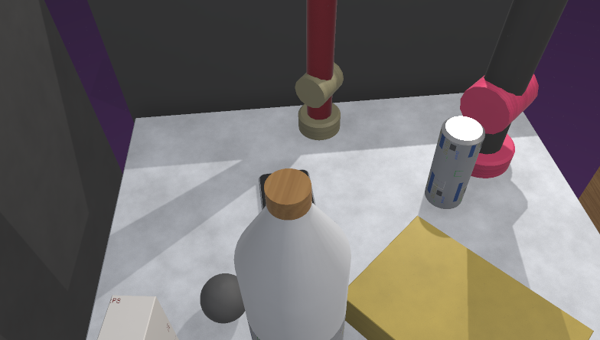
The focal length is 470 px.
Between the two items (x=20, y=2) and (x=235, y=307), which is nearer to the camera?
(x=235, y=307)

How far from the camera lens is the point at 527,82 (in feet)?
1.965

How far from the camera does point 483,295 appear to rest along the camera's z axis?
523 millimetres

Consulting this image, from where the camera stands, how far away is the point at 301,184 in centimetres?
29.7

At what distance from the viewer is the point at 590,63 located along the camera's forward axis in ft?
6.760

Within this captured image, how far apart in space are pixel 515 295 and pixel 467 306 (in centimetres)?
5.7

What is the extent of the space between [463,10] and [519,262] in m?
0.391

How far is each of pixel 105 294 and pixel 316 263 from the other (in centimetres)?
38.7

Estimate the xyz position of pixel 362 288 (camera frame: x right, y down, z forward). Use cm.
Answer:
(7.0, 13.3, 53.3)

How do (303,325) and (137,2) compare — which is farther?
(137,2)

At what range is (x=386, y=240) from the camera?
2.088ft

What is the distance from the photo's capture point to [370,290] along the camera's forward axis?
1.740ft

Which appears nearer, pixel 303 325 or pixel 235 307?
pixel 303 325

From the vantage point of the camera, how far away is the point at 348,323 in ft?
1.831

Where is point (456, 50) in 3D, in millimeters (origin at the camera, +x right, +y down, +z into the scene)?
(263, -201, 790)

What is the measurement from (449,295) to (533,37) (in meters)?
0.311

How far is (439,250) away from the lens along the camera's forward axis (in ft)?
1.847

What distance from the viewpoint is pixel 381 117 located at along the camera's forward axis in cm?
80.3

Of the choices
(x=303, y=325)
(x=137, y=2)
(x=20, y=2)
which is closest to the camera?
(x=303, y=325)

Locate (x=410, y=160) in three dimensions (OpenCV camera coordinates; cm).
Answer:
(17.2, -1.5, 73.4)

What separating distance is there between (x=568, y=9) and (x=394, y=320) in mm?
2446

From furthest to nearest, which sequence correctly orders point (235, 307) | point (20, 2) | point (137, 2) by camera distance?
point (137, 2), point (20, 2), point (235, 307)

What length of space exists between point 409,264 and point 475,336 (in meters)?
0.102
